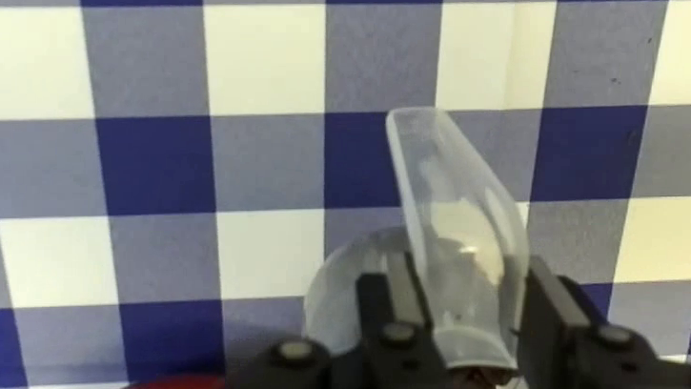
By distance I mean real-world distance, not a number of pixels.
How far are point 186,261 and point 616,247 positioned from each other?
0.194m

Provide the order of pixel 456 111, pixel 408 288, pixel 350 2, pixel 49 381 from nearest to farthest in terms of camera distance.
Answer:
1. pixel 408 288
2. pixel 350 2
3. pixel 456 111
4. pixel 49 381

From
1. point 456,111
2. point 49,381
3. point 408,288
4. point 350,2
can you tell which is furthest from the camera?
point 49,381

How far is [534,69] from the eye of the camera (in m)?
0.286

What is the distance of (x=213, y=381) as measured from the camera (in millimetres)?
271

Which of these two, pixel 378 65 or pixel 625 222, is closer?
pixel 378 65

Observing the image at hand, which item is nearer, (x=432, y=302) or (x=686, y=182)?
(x=432, y=302)

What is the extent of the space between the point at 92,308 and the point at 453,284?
198 mm

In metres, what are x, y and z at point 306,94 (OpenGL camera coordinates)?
(-0.016, 0.039, -0.278)

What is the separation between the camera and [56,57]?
0.260 meters

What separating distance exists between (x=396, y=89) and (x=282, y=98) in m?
0.045

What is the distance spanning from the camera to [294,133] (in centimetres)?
28.3

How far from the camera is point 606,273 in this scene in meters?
0.327

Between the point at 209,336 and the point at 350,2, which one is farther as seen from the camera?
the point at 209,336

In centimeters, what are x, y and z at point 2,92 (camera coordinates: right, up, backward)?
(-12.9, 3.8, -26.3)

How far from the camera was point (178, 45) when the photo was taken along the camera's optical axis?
0.264 m

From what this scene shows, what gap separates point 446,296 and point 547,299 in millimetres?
23

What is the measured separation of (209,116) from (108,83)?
1.56 inches

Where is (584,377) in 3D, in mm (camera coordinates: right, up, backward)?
(42, -32, -122)

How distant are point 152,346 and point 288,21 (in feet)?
0.511

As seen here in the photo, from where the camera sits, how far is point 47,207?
0.924ft

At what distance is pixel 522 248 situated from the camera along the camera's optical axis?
0.165 meters

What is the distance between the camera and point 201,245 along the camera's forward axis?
0.972 feet
